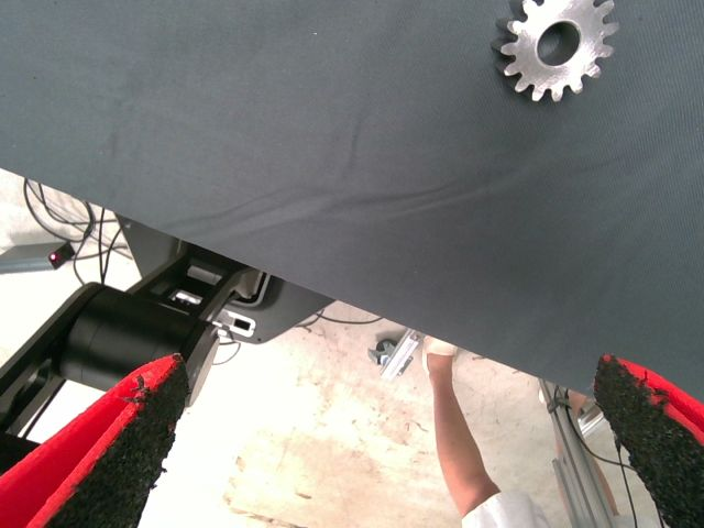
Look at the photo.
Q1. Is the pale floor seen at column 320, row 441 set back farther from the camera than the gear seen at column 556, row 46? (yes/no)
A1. Yes.

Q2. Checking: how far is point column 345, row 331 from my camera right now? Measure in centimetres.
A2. Approx. 141.5 centimeters.

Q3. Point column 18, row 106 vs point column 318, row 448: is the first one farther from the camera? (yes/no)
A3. No.

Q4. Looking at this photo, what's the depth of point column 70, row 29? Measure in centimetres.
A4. Approx. 19.2 centimeters.

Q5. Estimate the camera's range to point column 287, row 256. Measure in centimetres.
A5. Approx. 24.8 centimeters.

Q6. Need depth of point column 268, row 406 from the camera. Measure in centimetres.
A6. Approx. 166.7 centimeters.

